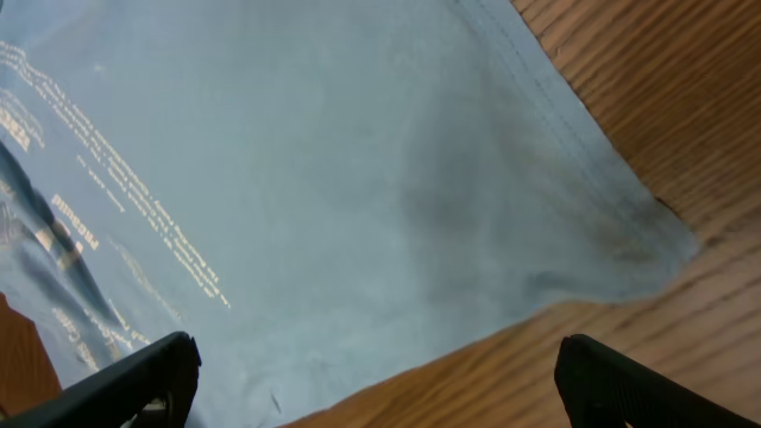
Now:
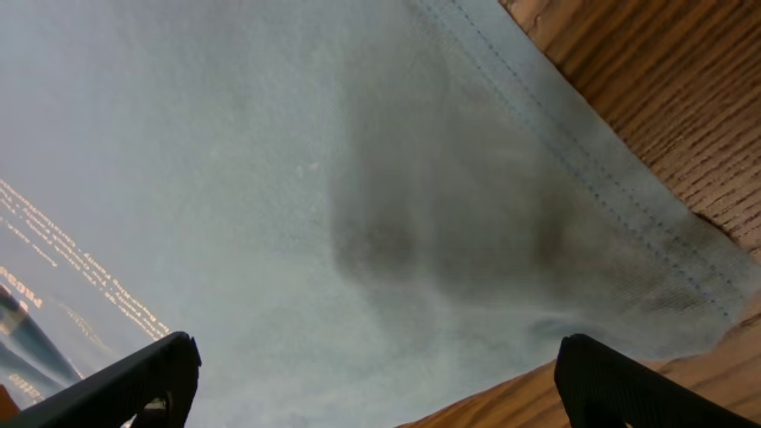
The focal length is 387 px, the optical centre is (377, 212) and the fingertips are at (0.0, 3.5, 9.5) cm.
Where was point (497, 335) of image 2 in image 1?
[502, 287]
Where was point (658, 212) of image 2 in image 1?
[629, 193]
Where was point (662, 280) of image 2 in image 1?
[626, 241]
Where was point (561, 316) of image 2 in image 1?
[553, 269]
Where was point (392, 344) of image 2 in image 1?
[414, 291]
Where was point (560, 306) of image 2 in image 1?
[552, 258]
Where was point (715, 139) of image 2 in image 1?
[670, 143]
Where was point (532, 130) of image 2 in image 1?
[546, 124]
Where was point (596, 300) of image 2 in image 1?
[579, 253]
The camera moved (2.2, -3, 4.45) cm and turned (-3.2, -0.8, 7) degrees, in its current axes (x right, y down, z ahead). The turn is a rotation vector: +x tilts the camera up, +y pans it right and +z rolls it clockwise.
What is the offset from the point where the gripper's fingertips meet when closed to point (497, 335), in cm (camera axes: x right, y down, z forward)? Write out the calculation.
In image 1: (502, 287)
Lens distortion: small
Corrected for the turn = (502, 287) rotated by (3.2, 0.8, -7) degrees = (514, 249)
Shift in y = 249 - 335 = -86 px
Pixels from centre = 249 - 212 = 37 px
Depth = (focal length * move down - pixels from centre * move ahead) / shift = (387 * (-3) - 37 * 4.45) / (-86) = (-1161 - 164.65) / (-86) = -1325.65 / (-86) = 15.4 cm
Right of the camera = (x - centre x) * depth / focal length = (497 - 377) * 15.4 / 387 = 4.8 cm
Down from the camera = (y - centre y) * depth / focal length = (335 - 212) * 15.4 / 387 = 4.9 cm
Offset = (right, down, depth) - fingertips = (4.8, 4.9, 15.4) - (0.0, 3.5, 9.5) = (4.8, 1.4, 5.9) cm
If I closed now, would that point be between the fingertips? no
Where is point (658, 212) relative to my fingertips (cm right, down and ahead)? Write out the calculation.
In image 1: (629, 193)
Lens distortion: small
Corrected for the turn = (629, 193) rotated by (3.2, 0.8, -7) degrees = (633, 140)
Shift in y = 140 - 212 = -72 px
Pixels from centre = 140 - 212 = -72 px
Depth = (focal length * move down - pixels from centre * move ahead) / shift = (387 * (-3) - (-72) * 4.45) / (-72) = (-1161 - (-320.4)) / (-72) = -840.6 / (-72) = 11.7 cm
Right of the camera = (x - centre x) * depth / focal length = (658 - 377) * 11.7 / 387 = 8.5 cm
Down from the camera = (y - centre y) * depth / focal length = (212 - 212) * 11.7 / 387 = 0.0 cm
Offset = (right, down, depth) - fingertips = (8.5, 0.0, 11.7) - (0.0, 3.5, 9.5) = (8.5, -3.5, 2.2) cm
If I closed now, would that point be between the fingertips? no
